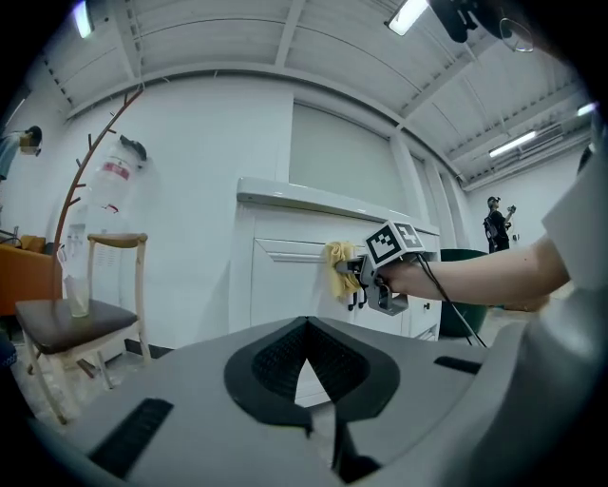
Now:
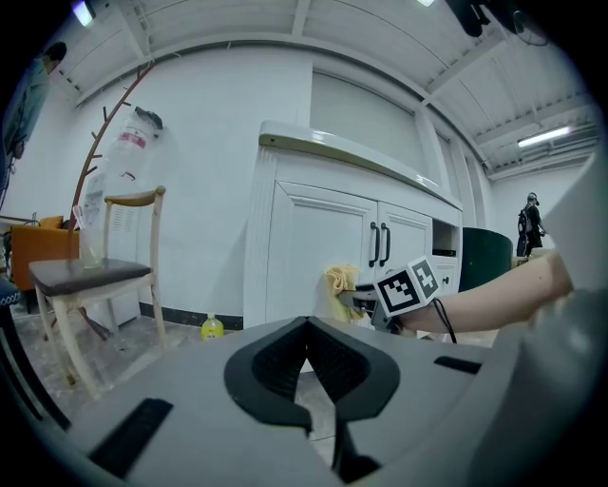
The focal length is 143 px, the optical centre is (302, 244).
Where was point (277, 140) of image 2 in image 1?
[255, 197]
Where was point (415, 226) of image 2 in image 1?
hidden
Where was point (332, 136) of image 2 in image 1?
[308, 189]
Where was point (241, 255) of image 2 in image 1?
[226, 292]
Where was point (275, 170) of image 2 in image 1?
[253, 228]
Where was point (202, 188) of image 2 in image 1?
[185, 225]
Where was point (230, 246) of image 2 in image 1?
[214, 284]
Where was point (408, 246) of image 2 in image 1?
hidden
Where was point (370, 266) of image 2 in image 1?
[350, 309]
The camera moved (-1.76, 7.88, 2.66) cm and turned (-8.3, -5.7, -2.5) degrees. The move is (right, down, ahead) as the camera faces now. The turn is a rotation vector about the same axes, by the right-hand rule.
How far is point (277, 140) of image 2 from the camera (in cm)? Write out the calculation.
Same point in image 1: (255, 197)
Lens distortion: too large to triangulate
Depth by eye ≈ 28.9 cm
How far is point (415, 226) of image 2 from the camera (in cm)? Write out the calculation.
Same point in image 1: hidden, so can't triangulate
Depth by eye ≈ 41.8 cm
